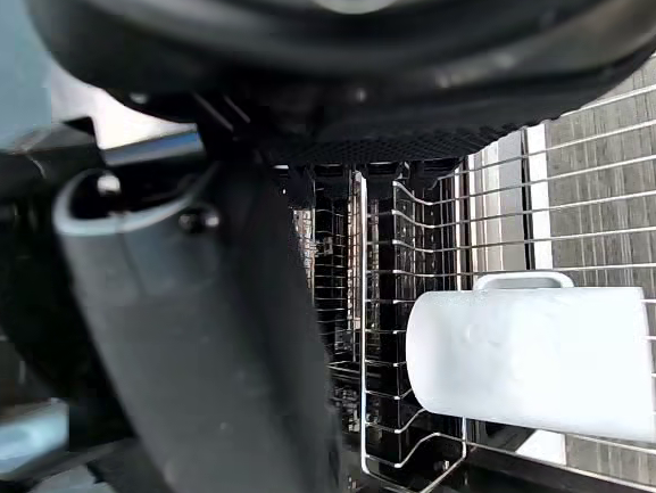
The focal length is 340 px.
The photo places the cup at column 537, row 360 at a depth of 17.7 cm.
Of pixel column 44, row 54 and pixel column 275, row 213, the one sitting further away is pixel column 44, row 54.
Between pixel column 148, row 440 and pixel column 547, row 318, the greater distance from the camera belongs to pixel column 547, row 318.
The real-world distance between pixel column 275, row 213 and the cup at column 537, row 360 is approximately 18.3 cm.
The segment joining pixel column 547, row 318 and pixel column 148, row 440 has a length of 19.6 cm.
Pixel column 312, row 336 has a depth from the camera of 6.4 cm.
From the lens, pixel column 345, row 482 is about 7.5 cm away.
